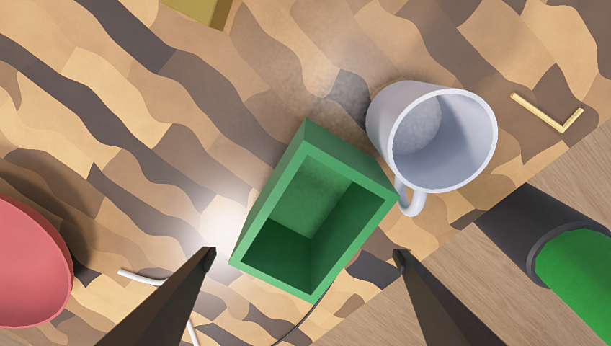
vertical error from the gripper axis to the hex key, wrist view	up 56 mm
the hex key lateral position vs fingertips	right 225 mm
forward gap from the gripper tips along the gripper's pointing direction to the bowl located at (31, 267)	149 mm
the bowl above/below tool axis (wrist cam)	down 124 mm
